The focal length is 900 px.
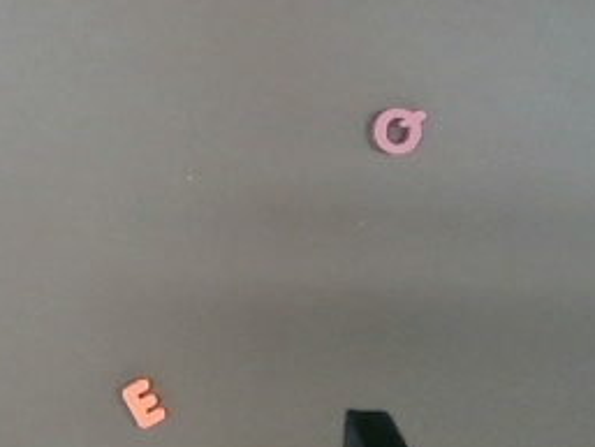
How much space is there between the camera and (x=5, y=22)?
1.945 feet

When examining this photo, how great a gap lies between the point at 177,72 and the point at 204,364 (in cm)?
20.8

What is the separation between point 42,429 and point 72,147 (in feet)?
0.66

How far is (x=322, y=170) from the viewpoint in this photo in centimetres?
65.0

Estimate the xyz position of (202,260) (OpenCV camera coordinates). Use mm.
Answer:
(-68, 26, 641)

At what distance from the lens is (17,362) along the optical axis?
624 mm

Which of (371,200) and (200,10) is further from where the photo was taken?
(371,200)

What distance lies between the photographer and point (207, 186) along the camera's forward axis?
0.64m

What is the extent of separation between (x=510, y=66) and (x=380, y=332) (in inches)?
8.31

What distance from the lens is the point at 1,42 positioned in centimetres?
59.4

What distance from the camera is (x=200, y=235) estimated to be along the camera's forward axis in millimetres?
638

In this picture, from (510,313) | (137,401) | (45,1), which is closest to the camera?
(45,1)

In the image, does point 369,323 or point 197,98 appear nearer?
point 197,98

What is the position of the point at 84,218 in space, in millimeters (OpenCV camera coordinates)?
(-149, -2, 621)

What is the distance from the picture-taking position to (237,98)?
632mm

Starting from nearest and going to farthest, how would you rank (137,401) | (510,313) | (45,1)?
(45,1) → (137,401) → (510,313)

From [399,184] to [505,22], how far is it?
13.8 centimetres

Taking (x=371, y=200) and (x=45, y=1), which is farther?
(x=371, y=200)

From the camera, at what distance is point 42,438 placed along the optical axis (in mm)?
634

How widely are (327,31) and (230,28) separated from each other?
6.9cm

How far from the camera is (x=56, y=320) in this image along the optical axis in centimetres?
62.6

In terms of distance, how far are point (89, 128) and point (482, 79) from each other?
282 mm

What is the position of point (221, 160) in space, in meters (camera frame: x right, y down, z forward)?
(-0.054, -0.044, 0.635)
